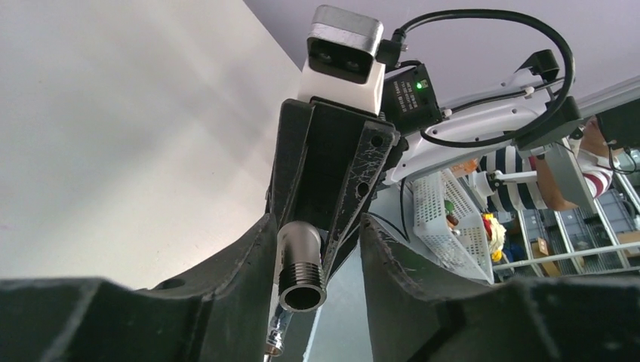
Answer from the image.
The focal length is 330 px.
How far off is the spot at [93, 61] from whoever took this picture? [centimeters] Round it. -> 39
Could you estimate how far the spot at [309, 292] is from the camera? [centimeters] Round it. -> 13
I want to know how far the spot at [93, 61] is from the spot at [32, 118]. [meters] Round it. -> 0.11
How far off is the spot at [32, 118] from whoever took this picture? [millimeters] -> 326
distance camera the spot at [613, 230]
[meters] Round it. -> 3.37
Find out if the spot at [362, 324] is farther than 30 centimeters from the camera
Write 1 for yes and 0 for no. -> 1
